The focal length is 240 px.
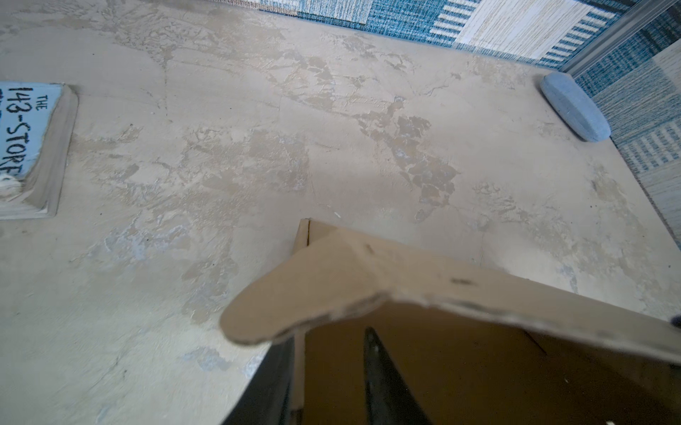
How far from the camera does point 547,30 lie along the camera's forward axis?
522 millimetres

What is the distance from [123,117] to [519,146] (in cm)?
59.3

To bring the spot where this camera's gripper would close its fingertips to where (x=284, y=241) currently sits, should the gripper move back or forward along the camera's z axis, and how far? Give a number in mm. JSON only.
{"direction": "forward", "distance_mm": 162}

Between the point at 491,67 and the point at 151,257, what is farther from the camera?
the point at 491,67

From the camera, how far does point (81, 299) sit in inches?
7.75

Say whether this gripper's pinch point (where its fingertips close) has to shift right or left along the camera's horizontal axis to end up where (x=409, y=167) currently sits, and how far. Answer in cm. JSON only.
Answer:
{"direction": "right", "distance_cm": 11.9}

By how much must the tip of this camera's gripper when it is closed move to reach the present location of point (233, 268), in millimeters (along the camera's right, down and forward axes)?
(-91, 8, 140)

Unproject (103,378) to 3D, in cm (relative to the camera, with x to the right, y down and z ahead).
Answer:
(-17.2, 12.5, 18.3)

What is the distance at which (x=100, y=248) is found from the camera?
0.213 metres

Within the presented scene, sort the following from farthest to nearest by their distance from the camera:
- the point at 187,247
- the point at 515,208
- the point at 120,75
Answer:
the point at 515,208 > the point at 120,75 > the point at 187,247

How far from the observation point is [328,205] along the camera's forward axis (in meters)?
0.286

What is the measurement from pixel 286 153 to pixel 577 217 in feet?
1.579

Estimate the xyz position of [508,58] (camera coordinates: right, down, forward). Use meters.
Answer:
(0.435, -0.329, 0.567)

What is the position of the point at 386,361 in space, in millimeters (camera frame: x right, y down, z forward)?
(18, 45, 73)

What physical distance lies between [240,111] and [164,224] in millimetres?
155

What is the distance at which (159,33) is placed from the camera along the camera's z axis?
0.318m

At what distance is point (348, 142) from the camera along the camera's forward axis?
1.078 feet

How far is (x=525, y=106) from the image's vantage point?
0.478 meters

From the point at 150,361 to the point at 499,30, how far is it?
76.4 centimetres

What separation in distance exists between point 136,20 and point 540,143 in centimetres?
67.5

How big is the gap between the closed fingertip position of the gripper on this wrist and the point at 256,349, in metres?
0.153

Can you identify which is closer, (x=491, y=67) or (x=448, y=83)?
(x=448, y=83)

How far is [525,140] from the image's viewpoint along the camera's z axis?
43.5 centimetres

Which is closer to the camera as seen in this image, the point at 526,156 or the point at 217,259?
the point at 217,259

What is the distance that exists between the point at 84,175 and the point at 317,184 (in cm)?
23.2

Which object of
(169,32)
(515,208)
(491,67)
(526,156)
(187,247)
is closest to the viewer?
(187,247)

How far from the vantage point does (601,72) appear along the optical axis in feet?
1.850
